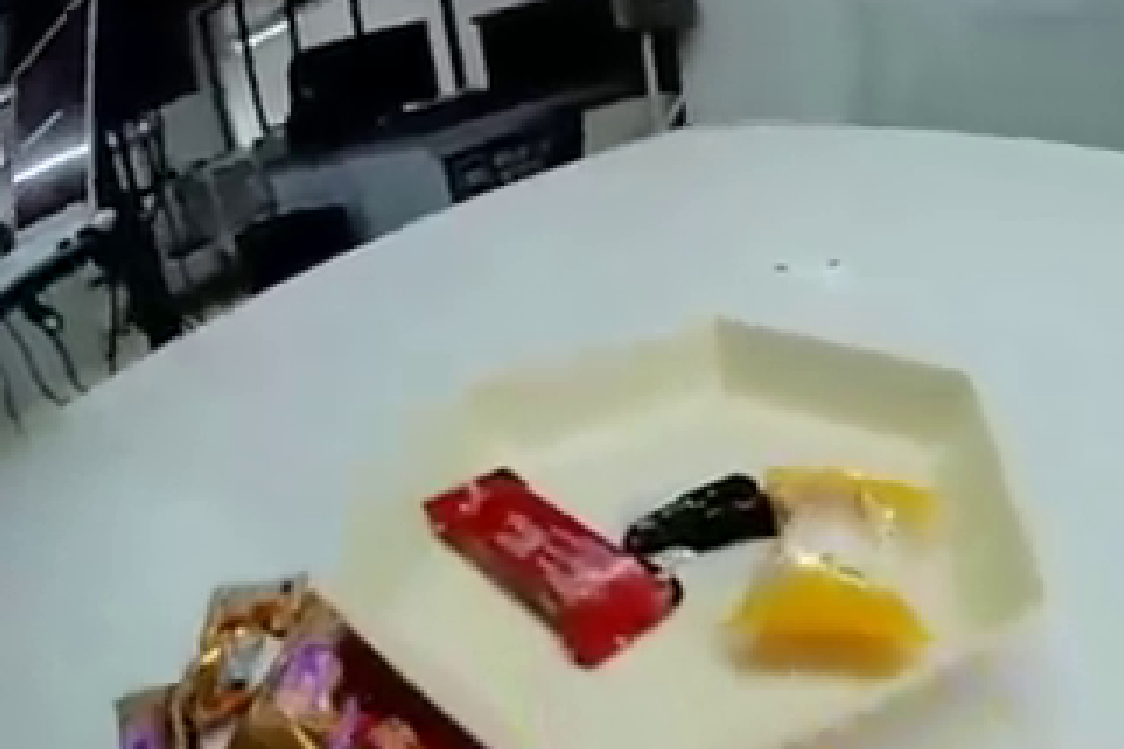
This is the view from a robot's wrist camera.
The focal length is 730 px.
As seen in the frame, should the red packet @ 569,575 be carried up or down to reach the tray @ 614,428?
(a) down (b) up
b
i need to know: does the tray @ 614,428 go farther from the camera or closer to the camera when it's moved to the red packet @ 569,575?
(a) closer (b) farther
a
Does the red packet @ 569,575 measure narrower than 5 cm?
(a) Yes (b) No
a
